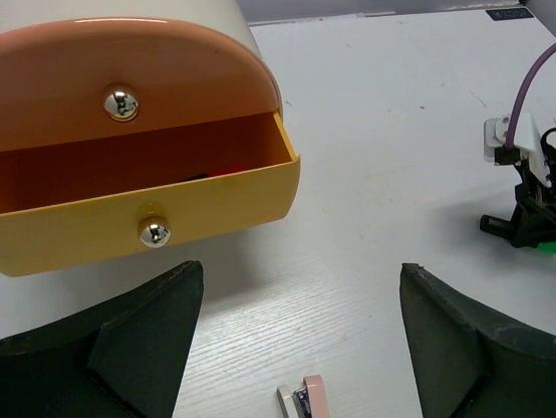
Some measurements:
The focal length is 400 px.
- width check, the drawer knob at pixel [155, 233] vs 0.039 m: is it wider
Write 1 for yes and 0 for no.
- 0
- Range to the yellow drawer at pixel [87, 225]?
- The camera is 26.1 cm from the yellow drawer at pixel [87, 225].
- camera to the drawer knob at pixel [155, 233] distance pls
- Close to 27.4 cm.
